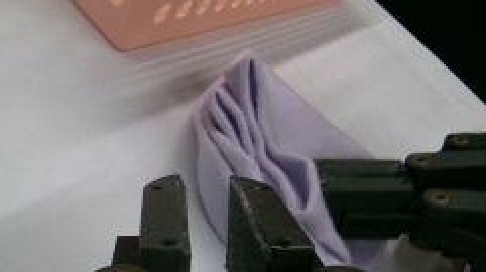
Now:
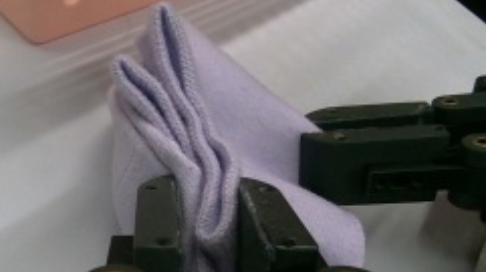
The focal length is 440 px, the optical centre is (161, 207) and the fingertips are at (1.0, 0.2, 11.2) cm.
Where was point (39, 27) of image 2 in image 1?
[127, 37]
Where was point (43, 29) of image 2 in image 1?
[130, 39]
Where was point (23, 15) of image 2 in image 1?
[116, 26]
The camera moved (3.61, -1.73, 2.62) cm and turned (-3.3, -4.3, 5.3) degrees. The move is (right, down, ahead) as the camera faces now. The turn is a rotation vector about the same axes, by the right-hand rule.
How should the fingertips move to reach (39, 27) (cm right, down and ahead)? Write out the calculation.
In image 1: (127, 37)
Lens distortion: small
Corrected for the turn = (127, 37) rotated by (3.3, 4.3, -5.3) degrees = (143, 10)
Parallax in x = 143 - 39 = 104 px
Pixels from centre = 143 - 161 = -18 px
Depth = (focal length * move right - pixels from centre * move ahead) / parallax = (440 * 3.61 - (-18) * 2.62) / 104 = (1588.4 - (-47.16)) / 104 = 1635.56 / 104 = 15.7 cm
Right of the camera = (x - centre x) * depth / focal length = (39 - 161) * 15.7 / 440 = -4.4 cm
Down from the camera = (y - centre y) * depth / focal length = (27 - 207) * 15.7 / 440 = -6.4 cm
From the fingertips = (right, down, depth) - fingertips = (-4.4, -6.4, 15.7) - (1.0, 0.2, 11.2) = (-5.4, -6.6, 4.5) cm
If I closed now, would that point be between the fingertips? no
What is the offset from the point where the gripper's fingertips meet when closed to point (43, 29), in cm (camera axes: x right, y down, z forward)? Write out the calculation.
In image 1: (130, 39)
Lens distortion: small
Corrected for the turn = (130, 39) rotated by (3.3, 4.3, -5.3) degrees = (146, 12)
Parallax in x = 146 - 43 = 103 px
Pixels from centre = 146 - 161 = -15 px
Depth = (focal length * move right - pixels from centre * move ahead) / parallax = (440 * 3.61 - (-15) * 2.62) / 103 = (1588.4 - (-39.3)) / 103 = 1627.7 / 103 = 15.8 cm
Right of the camera = (x - centre x) * depth / focal length = (43 - 161) * 15.8 / 440 = -4.2 cm
Down from the camera = (y - centre y) * depth / focal length = (29 - 207) * 15.8 / 440 = -6.4 cm
From the fingertips = (right, down, depth) - fingertips = (-4.2, -6.4, 15.8) - (1.0, 0.2, 11.2) = (-5.2, -6.6, 4.6) cm
If I closed now, would that point be between the fingertips? no
